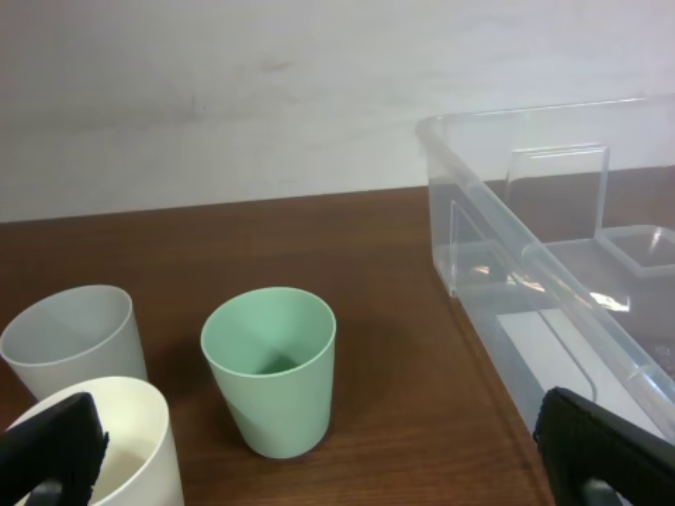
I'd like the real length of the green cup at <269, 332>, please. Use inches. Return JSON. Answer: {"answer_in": 4.0}
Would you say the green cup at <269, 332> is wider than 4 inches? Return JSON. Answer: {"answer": false}
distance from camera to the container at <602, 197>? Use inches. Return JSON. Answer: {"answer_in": 17.3}
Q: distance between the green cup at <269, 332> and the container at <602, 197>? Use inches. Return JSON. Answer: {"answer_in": 13.9}
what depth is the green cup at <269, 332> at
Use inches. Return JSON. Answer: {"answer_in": 12.0}
